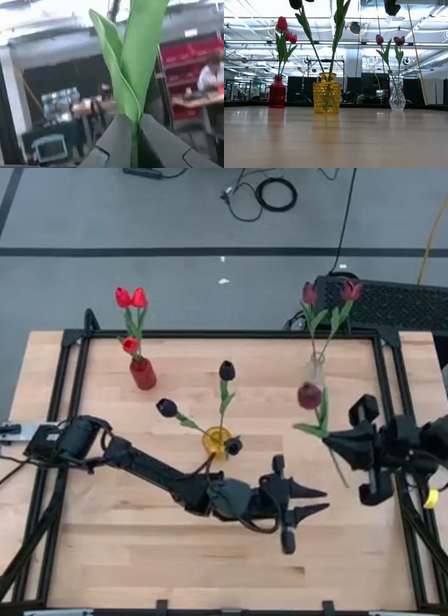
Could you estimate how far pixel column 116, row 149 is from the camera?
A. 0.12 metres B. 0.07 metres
B.
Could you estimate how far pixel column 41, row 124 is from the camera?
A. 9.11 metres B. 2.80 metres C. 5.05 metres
B.
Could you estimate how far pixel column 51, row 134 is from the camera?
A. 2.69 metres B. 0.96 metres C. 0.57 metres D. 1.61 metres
A.
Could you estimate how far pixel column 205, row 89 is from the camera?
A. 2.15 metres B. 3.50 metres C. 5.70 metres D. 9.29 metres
B.
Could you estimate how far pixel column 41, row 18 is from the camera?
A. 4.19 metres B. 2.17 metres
A.
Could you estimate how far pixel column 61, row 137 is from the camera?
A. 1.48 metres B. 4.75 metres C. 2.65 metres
C.
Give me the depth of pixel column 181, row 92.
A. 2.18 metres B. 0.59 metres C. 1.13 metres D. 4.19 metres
D.
